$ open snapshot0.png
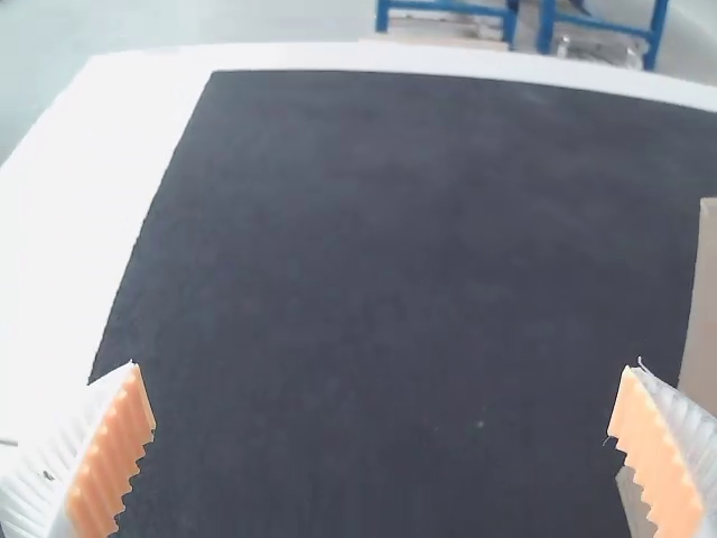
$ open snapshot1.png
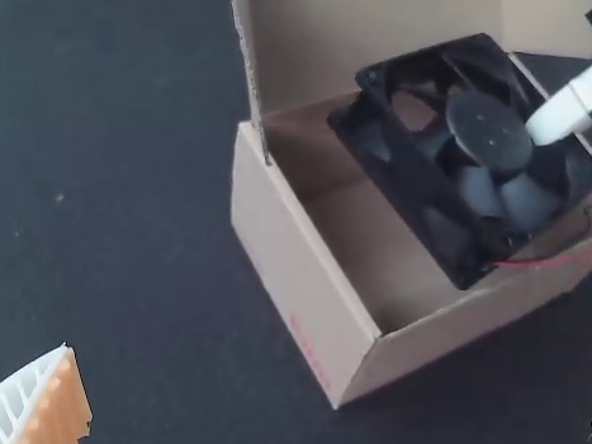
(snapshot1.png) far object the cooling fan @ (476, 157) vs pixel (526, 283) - Pixel (526, 283)
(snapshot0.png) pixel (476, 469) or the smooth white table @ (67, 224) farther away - The smooth white table @ (67, 224)
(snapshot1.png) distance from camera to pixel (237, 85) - 47.4 cm
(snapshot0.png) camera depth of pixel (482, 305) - 51.7 cm
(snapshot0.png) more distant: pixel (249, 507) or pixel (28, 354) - Pixel (28, 354)
